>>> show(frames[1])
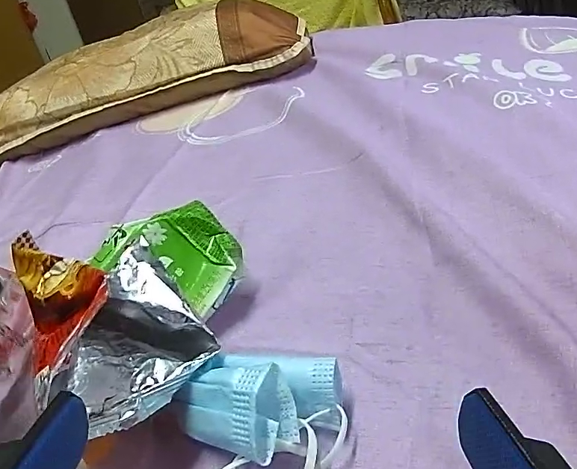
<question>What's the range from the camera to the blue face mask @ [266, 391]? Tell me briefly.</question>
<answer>About 15.5 centimeters from the camera.</answer>
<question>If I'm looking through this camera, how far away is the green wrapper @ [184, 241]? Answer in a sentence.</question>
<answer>Its depth is about 23.2 centimeters.</answer>
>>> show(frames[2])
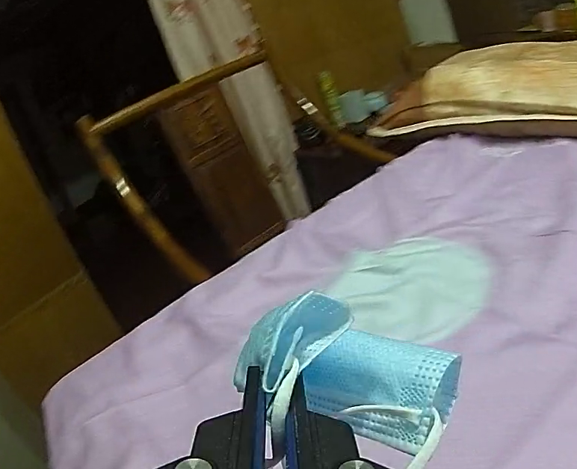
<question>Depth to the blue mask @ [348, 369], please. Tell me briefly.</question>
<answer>About 12.4 centimeters from the camera.</answer>
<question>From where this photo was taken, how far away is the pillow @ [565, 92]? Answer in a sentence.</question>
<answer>That's 52.8 centimeters.</answer>
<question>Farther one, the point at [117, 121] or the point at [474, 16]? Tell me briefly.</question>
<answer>the point at [474, 16]</answer>
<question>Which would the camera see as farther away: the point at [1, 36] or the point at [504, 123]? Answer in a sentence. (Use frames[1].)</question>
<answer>The point at [1, 36] sits farther back.</answer>
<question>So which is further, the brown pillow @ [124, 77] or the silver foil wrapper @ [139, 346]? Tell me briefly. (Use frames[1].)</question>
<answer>Probably the brown pillow.</answer>
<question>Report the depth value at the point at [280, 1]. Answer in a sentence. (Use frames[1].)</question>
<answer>The point at [280, 1] sits about 112.2 centimeters away.</answer>
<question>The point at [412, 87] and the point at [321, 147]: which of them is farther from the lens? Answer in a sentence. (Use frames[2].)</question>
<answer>The point at [321, 147] sits farther back.</answer>
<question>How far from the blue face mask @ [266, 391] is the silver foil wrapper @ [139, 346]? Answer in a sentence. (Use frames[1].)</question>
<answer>It's about 5.2 centimeters.</answer>
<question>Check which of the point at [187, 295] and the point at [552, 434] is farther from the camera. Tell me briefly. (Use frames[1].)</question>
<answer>Farther: the point at [187, 295]</answer>
